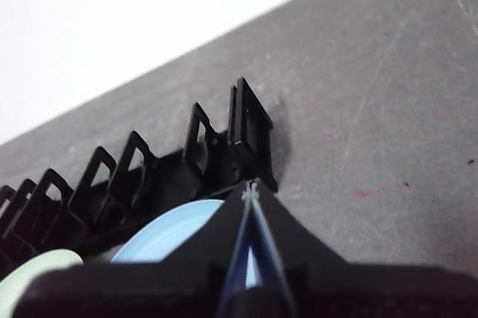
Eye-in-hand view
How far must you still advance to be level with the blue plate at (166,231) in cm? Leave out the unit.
20.5
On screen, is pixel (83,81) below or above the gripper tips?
above
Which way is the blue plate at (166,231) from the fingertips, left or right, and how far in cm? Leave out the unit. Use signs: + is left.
8.8
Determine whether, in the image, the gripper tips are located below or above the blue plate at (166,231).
above
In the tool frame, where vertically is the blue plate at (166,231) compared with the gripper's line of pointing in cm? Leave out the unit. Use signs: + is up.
-17.9
